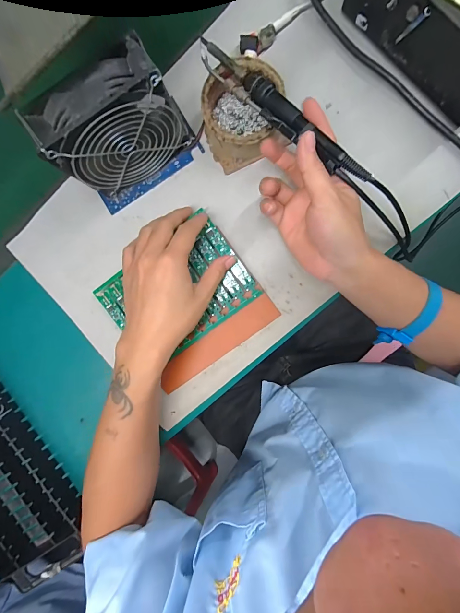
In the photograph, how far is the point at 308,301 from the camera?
1.141ft

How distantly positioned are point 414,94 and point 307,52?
0.124m

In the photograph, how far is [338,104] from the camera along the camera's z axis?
12.74 inches

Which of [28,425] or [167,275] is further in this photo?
[28,425]

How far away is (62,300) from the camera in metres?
0.376

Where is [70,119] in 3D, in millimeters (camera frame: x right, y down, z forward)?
(-129, -152, 237)

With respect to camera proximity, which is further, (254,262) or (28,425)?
(28,425)

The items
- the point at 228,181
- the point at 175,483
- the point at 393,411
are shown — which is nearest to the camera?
the point at 393,411

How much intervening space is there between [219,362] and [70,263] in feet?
0.742

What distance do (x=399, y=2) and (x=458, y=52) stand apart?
0.070m

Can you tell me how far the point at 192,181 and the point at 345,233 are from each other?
0.192m

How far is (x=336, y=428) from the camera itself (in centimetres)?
33.8

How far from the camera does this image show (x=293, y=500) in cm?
28.5

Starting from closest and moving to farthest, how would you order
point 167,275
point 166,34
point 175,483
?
point 167,275
point 166,34
point 175,483

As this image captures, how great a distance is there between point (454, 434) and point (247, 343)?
0.210 m

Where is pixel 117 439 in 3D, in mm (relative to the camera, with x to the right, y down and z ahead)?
(-112, 132, 290)

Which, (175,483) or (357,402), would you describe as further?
(175,483)

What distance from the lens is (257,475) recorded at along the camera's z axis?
36.1 centimetres

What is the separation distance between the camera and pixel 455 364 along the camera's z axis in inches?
12.74

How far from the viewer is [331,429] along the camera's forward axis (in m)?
0.341

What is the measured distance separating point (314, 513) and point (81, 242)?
1.263 feet

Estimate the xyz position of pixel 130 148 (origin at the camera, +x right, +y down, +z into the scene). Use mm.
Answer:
(-98, -156, 287)

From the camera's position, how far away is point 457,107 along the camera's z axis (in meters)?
0.289
